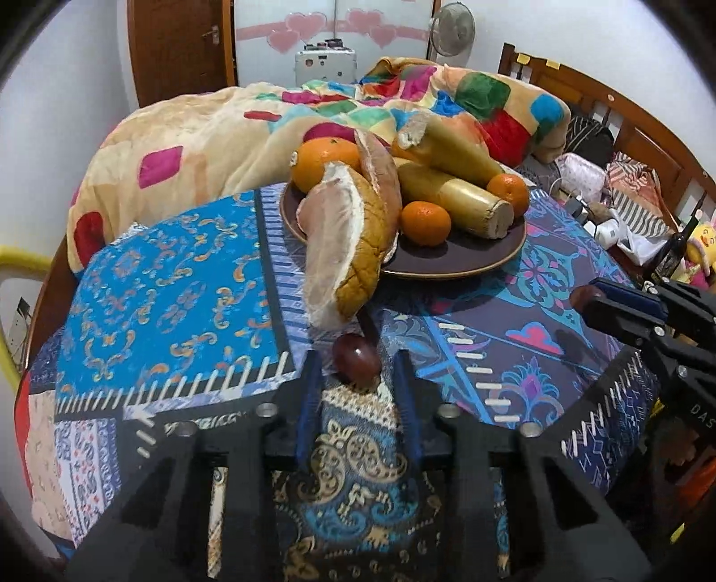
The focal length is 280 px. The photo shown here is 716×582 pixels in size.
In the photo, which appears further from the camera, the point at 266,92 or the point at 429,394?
the point at 266,92

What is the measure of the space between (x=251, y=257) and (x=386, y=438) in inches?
5.76

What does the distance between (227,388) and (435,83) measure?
87.0 cm

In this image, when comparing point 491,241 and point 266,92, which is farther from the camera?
point 266,92

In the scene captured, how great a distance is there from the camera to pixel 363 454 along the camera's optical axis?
0.343ft

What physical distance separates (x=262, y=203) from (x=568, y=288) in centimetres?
27.2

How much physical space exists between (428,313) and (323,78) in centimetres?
168.4

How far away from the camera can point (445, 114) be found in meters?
0.54

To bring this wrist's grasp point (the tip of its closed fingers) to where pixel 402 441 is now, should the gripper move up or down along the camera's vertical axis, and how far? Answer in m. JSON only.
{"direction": "down", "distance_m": 0.033}

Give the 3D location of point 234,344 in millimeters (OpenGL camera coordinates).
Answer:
(-69, -31, -139)

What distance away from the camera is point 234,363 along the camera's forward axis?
0.433 ft

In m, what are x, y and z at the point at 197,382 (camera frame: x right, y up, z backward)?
(-0.086, -0.050, -0.122)

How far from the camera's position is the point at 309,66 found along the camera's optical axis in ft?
3.90

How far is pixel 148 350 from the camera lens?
0.13 metres

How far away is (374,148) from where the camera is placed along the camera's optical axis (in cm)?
16.8

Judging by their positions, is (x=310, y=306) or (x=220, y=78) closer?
(x=310, y=306)

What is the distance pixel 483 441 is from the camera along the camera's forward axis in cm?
6.1

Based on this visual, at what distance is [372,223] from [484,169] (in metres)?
0.13

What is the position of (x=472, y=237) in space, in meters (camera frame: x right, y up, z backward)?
(0.083, 0.038, -0.187)

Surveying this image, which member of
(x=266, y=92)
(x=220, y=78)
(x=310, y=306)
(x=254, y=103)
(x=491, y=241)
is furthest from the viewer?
(x=220, y=78)

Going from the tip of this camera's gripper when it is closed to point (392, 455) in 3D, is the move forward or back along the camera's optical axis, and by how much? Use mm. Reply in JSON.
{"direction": "back", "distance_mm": 26}

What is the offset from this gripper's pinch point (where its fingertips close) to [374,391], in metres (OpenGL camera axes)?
(0.007, -0.014, 0.006)

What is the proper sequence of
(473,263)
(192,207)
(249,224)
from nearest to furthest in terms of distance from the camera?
(473,263)
(249,224)
(192,207)

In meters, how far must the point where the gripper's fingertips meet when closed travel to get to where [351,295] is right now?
0.04

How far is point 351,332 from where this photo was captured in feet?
0.48

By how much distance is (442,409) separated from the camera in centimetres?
7.7

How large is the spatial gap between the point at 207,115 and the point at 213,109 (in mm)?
72
